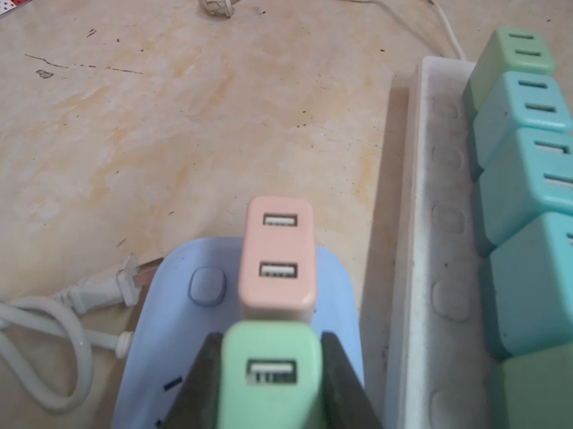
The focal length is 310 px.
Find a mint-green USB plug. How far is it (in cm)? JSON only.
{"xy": [272, 416], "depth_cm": 7.1}
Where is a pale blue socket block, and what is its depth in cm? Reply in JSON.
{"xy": [567, 284], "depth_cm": 9.6}
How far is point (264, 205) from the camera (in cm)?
11.8
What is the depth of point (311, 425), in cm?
7.1
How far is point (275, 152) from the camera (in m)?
0.237
